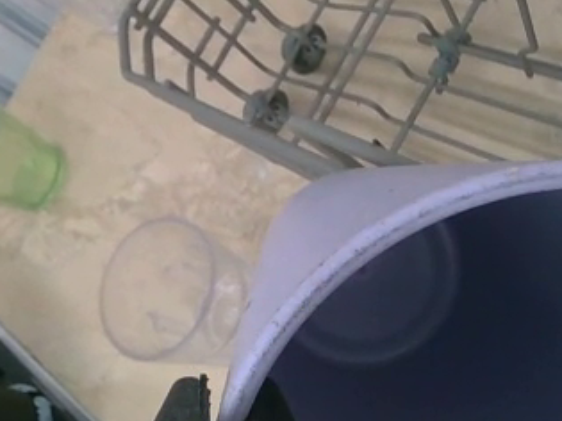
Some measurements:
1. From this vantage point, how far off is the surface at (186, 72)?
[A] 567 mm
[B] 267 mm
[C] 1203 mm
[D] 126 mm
A
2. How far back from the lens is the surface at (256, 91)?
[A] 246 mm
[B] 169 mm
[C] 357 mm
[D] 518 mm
D
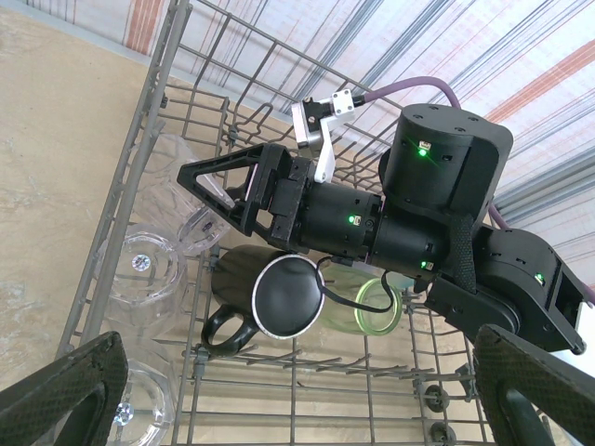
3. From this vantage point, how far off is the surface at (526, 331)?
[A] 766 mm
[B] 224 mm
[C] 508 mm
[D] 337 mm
B
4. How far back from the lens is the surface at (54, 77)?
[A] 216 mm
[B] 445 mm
B
